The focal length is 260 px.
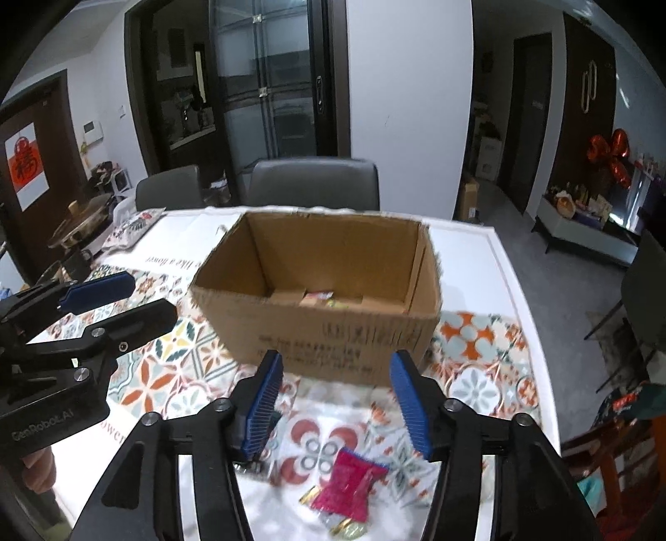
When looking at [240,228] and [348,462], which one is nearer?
[348,462]

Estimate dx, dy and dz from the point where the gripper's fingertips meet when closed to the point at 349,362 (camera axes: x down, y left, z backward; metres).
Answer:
(0.041, -0.012, -0.127)

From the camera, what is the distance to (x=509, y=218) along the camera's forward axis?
6.800ft

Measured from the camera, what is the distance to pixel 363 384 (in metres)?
0.30

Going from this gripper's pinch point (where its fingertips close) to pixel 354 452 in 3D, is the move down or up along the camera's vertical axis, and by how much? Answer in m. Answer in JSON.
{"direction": "down", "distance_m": 0.148}

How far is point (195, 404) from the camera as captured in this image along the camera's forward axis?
0.922 feet

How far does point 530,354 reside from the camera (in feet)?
1.00

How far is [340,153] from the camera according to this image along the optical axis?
1.23 m

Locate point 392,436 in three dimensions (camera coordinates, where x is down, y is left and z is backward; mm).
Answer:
(171, -64, -254)

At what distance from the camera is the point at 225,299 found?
21.6 cm

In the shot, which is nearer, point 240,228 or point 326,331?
point 326,331

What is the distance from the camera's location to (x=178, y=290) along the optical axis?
44.4 cm

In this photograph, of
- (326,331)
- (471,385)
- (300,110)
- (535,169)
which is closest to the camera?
(326,331)

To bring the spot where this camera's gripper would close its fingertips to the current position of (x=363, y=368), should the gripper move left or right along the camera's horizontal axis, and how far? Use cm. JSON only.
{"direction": "right", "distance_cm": 2.7}

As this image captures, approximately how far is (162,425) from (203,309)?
194 mm

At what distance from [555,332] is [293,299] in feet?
5.19

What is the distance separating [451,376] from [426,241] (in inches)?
7.12

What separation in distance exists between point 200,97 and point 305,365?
360.1 centimetres

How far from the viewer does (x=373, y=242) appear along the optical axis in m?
0.32

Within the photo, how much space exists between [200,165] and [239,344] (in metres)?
2.43

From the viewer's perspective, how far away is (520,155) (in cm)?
207.2

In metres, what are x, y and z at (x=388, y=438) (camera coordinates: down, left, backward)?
(0.173, -0.059, -0.253)

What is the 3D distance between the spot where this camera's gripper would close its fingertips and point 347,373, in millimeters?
161

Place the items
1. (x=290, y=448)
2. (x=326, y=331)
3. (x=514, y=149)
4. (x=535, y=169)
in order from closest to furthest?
1. (x=326, y=331)
2. (x=290, y=448)
3. (x=535, y=169)
4. (x=514, y=149)

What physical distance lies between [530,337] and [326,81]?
1.40 meters

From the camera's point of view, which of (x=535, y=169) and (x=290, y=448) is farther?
(x=535, y=169)

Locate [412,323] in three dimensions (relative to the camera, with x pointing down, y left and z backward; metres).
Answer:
(0.028, -0.059, -0.192)
